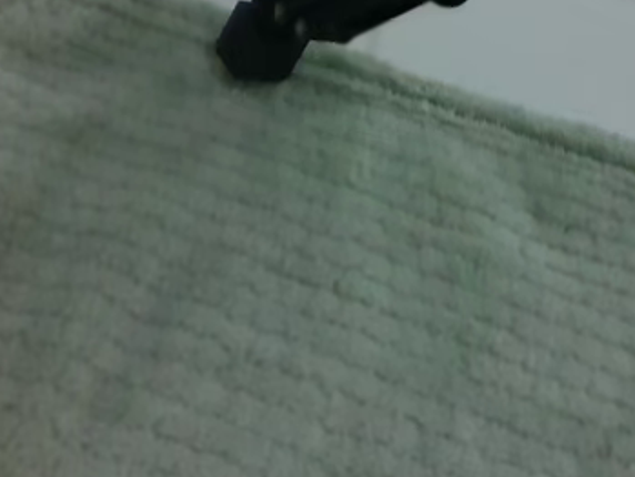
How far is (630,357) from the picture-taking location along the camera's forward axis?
0.281 meters

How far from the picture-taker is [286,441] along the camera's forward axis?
251 mm

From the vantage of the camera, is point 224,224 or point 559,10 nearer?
point 224,224

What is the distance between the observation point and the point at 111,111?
0.307 metres

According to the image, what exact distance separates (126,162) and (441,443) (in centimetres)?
11.1

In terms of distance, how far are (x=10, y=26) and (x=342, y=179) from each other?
0.108 meters

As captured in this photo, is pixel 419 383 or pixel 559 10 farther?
pixel 559 10

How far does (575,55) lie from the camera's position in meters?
0.368

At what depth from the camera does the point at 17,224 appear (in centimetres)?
27.8

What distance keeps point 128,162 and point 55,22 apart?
58 mm

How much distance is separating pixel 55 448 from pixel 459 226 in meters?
0.122

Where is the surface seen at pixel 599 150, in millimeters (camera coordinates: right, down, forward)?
(83, -26, 325)

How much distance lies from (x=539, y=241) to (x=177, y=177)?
100mm

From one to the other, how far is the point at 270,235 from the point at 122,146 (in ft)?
0.160

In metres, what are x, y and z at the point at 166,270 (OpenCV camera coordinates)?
(-0.038, 0.008, 0.276)

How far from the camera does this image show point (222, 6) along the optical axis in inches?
14.07

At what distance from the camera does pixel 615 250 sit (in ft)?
0.995

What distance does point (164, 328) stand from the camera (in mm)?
265

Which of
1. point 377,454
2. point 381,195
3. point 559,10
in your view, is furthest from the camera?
point 559,10

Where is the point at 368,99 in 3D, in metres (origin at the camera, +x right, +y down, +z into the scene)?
(0.015, -0.041, 0.327)

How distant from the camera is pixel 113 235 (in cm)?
28.0

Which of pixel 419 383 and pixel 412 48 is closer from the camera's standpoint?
pixel 419 383

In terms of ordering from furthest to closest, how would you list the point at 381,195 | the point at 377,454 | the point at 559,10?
the point at 559,10 > the point at 381,195 > the point at 377,454
